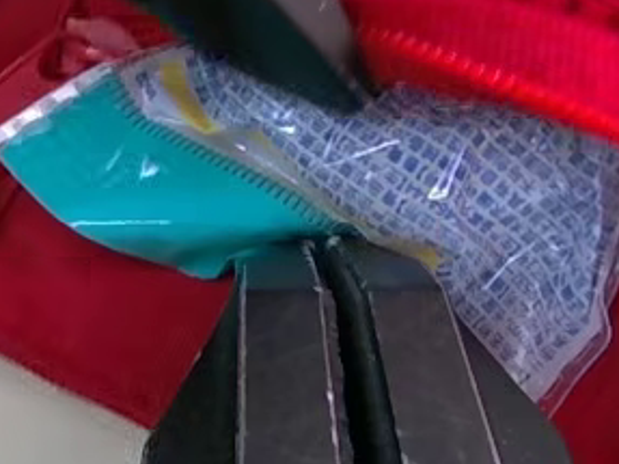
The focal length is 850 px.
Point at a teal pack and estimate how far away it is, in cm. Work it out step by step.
Pixel: (126, 180)
Edge pixels: (123, 252), (196, 142)
Size in the image = sqrt((196 - 123)^2 + (252 - 142)^2) = 132 px
Physical size ≈ 1.5 cm
Distance = focal length * physical size / size in the image = 850 * 1.5 / 132 = 9.7 cm
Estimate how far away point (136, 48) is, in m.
0.106
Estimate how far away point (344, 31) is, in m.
0.085
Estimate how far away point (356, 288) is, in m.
0.082
